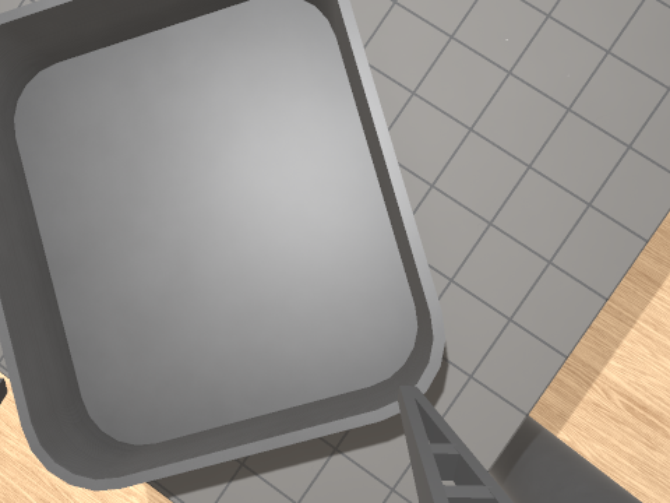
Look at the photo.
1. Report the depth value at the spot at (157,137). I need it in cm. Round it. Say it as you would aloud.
forty centimetres
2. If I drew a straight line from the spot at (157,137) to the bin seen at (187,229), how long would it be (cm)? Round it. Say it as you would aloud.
seven centimetres
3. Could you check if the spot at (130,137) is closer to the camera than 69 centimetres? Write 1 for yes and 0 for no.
1
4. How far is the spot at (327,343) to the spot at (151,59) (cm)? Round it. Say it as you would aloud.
twenty-five centimetres
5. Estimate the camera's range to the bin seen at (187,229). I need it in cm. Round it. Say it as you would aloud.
forty centimetres
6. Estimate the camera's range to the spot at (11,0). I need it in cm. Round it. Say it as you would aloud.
forty-one centimetres
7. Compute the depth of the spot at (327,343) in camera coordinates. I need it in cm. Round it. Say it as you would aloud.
thirty-nine centimetres
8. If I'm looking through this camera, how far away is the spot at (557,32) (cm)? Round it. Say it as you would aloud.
forty centimetres
